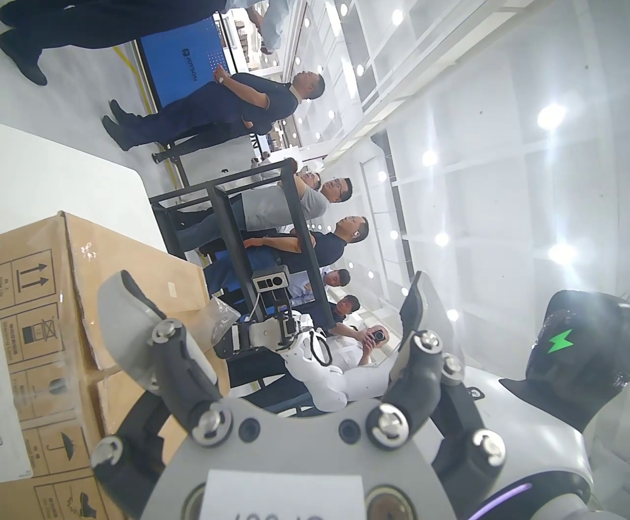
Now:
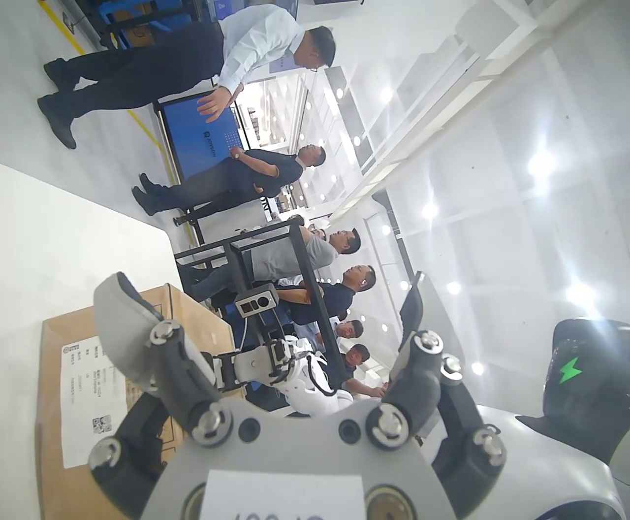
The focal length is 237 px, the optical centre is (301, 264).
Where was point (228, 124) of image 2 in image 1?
[212, 42]
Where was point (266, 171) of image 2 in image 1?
[255, 100]
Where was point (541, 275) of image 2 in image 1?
[529, 232]
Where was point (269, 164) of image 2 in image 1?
[259, 92]
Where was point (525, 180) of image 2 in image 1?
[533, 132]
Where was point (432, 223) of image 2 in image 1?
[430, 171]
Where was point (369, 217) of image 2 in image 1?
[366, 161]
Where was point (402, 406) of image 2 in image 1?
on the gripper
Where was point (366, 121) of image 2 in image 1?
[372, 47]
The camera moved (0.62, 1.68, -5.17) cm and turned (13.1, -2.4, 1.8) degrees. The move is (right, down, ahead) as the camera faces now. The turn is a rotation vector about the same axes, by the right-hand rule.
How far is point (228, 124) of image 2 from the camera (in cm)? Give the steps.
Match in image 1: (212, 42)
Lens distortion: too large to triangulate
Estimated depth: about 312.6 cm
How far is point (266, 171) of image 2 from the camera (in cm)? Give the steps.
Match in image 1: (255, 100)
Lens distortion: small
Without the rotation = (255, 100) rotated by (-13.1, 2.4, -1.8) degrees = (266, 172)
Disparity in y = 172 - 171 = 1 px, too small to triangulate
Estimated depth: about 196.6 cm
